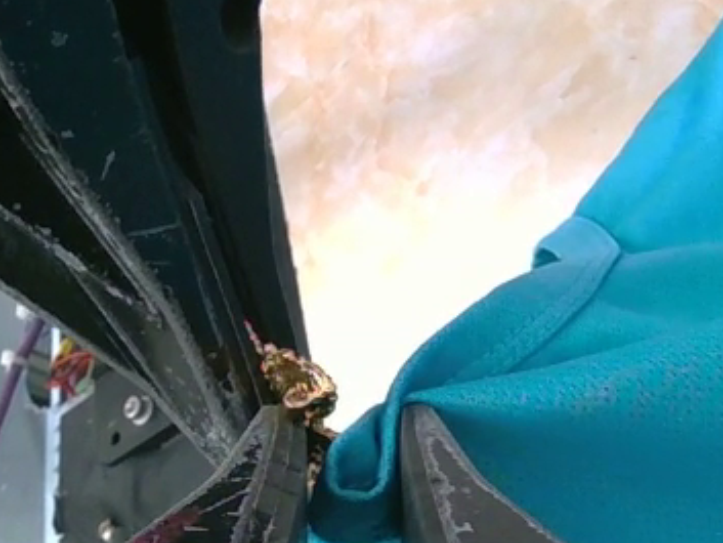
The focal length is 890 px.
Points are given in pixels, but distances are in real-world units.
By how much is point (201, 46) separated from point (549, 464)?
8.5 centimetres

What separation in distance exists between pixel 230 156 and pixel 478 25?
0.833ft

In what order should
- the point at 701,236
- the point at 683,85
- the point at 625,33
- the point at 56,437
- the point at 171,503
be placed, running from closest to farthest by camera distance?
the point at 701,236
the point at 683,85
the point at 625,33
the point at 171,503
the point at 56,437

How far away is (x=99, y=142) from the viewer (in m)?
0.124

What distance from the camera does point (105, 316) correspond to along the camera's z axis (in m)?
0.164

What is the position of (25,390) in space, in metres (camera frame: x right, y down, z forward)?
(-0.182, 0.065, 0.482)

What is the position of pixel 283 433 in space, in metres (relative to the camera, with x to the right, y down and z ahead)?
(-0.011, 0.023, 0.124)

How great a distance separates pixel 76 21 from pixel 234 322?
0.169 feet

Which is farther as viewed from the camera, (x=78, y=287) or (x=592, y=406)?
(x=78, y=287)

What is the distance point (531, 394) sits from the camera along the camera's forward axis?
0.141 meters

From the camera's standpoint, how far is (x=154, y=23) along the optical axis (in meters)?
0.127

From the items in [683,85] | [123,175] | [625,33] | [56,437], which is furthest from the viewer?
[56,437]

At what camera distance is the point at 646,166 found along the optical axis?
0.264 m

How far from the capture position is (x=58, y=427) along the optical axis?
442 millimetres

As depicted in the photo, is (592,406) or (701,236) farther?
(701,236)

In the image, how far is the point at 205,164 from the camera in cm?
13.6

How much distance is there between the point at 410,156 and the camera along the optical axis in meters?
0.364

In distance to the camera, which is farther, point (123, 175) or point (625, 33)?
point (625, 33)

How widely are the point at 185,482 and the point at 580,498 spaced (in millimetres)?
254

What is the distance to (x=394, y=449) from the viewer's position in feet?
0.433

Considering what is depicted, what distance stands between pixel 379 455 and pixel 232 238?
4.1 centimetres

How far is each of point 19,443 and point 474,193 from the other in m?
0.283

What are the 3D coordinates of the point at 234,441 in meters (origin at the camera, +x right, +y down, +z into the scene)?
(-0.021, 0.029, 0.149)
